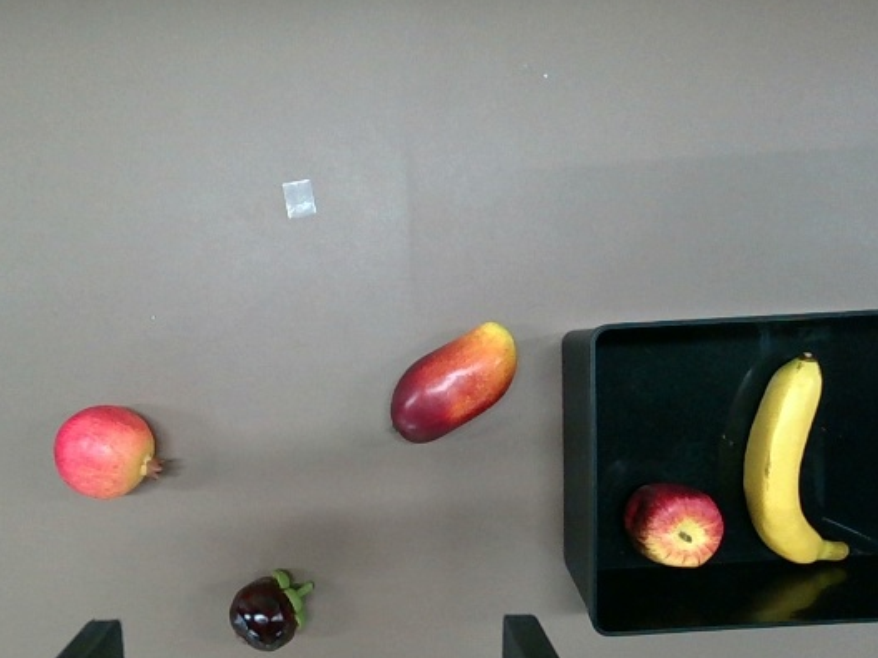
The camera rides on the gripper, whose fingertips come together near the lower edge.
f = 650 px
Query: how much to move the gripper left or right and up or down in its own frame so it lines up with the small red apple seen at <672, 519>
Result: Right 10.4 in / down 2.9 in
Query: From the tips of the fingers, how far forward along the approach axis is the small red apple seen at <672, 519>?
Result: 13.8 in
